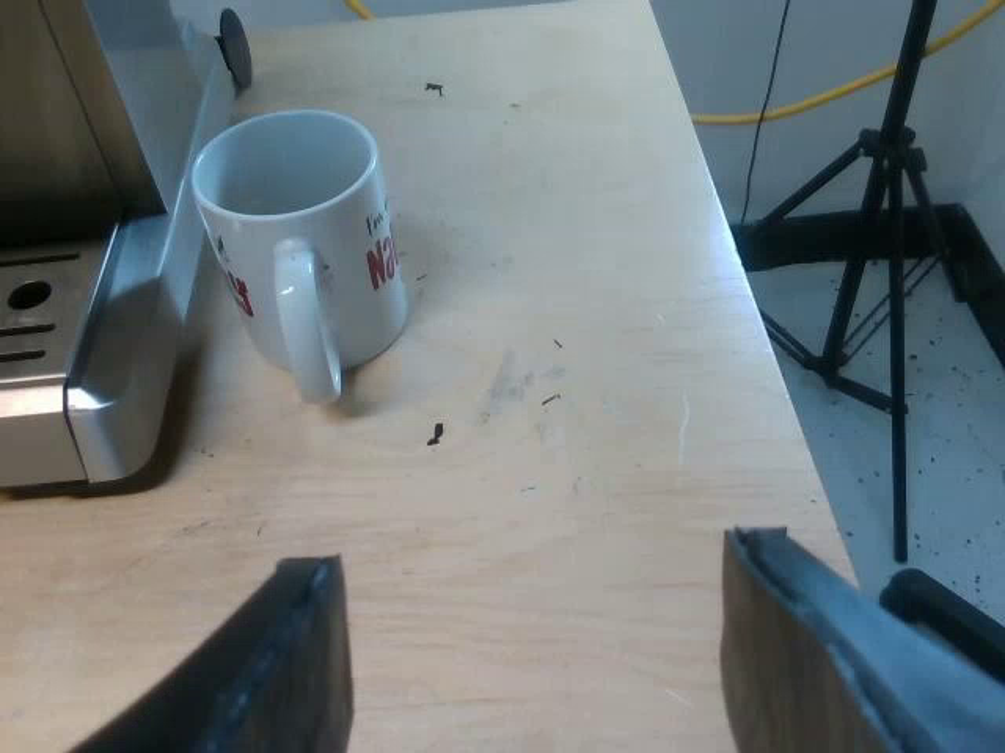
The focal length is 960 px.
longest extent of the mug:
14 centimeters
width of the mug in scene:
8 centimeters
